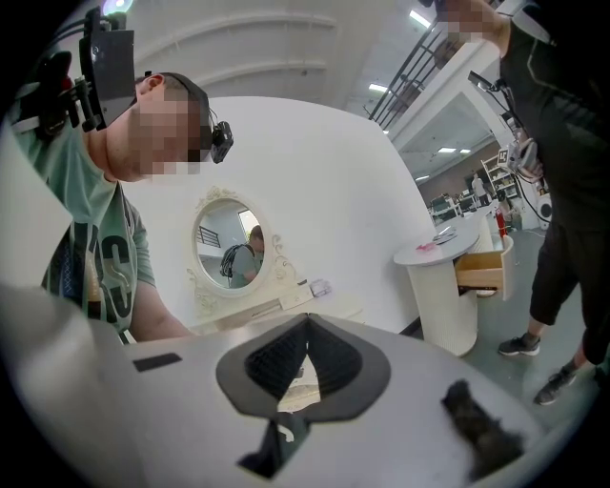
how about pixel x=380, y=195, is it farther than 0.45 meters from the camera
Write 1 for yes and 0 for no. Answer: 1
Give me the range from the camera to pixel x=317, y=129. Answer: 1.072 meters.
Am I right that pixel x=220, y=236 is closer to the camera than pixel x=272, y=126, or not? Write 1 for yes and 0 for no. Answer: 1
nearer the camera? pixel x=196, y=211 or pixel x=381, y=180 Answer: Pixel x=196, y=211.
